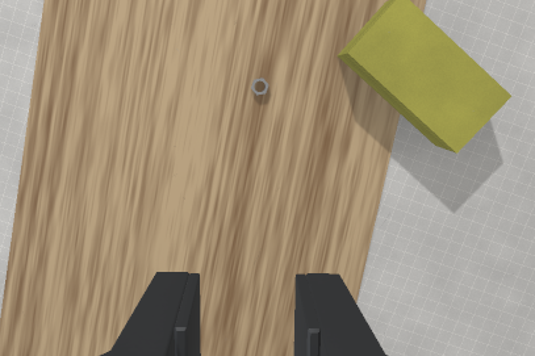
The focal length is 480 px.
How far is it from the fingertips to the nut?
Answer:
19.9 cm
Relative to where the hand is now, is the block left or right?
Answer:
right
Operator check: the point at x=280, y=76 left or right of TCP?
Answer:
right
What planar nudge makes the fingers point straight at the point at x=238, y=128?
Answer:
left 0.6 cm; up 1.7 cm
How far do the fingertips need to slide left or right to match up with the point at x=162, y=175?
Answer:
left 5.4 cm
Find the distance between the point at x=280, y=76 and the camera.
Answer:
29.8 cm
